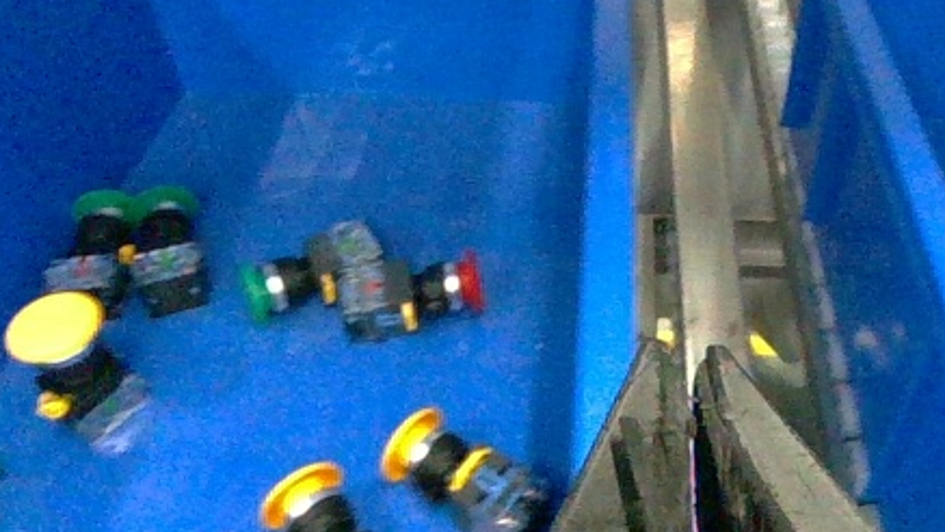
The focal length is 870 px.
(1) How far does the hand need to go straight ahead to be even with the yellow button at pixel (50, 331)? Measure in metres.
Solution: 0.248 metres
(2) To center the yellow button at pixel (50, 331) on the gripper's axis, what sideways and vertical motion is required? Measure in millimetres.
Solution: left by 276 millimetres, then down by 203 millimetres
